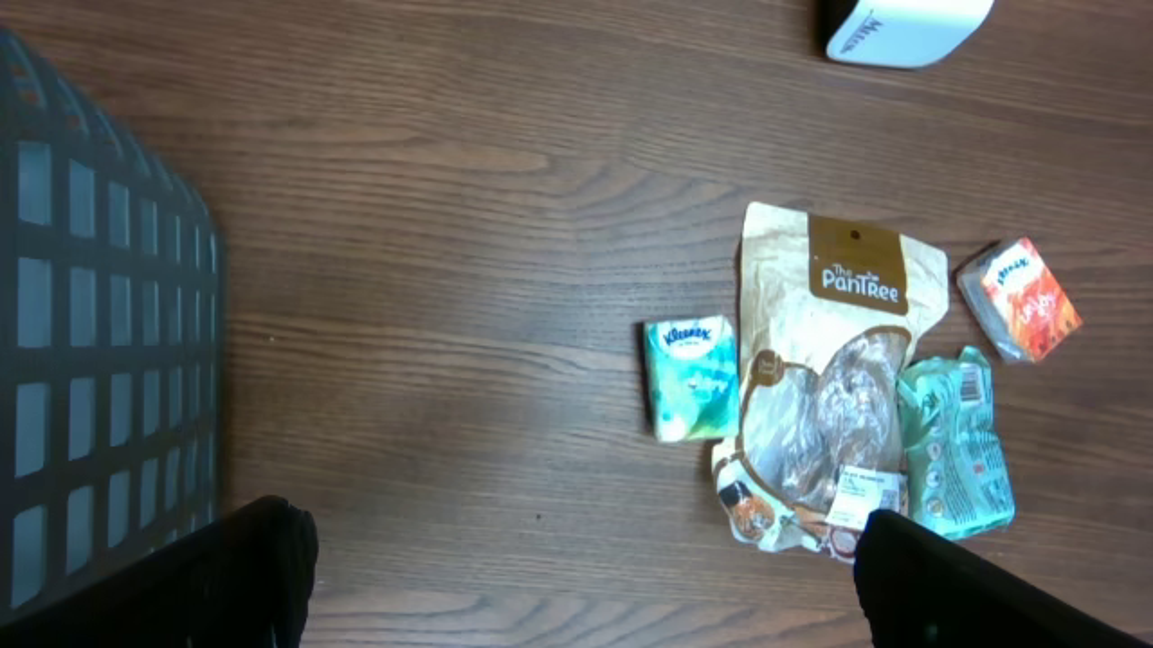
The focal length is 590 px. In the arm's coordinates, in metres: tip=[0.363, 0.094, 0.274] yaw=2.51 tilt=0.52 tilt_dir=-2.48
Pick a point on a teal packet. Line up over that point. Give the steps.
Teal packet: pixel (962, 504)
Spot straight below the gripper: (509, 397)
Offset right in the picture ≈ 0.299 m
Offset up in the picture ≈ -0.071 m
Picture right, in the arm's axes = (cos(yaw), sin(yaw)) = (cos(2.51), sin(2.51)) = (-0.807, 0.590)
Picture up, in the arm's axes = (-sin(yaw), cos(yaw)) = (-0.590, -0.807)
Move = offset right × picture right + offset up × picture up = 0.299 × (-0.807, 0.590) + (-0.071) × (-0.590, -0.807) = (-0.199, 0.234) m
Target = tip + move = (0.363, 0.094) + (-0.199, 0.234) = (0.164, 0.328) m
Distance to move = √((-0.199)² + 0.234²) = 0.307 m
Lined up before moving (within 0.02 m)? 0.307 ≥ 0.02, so no
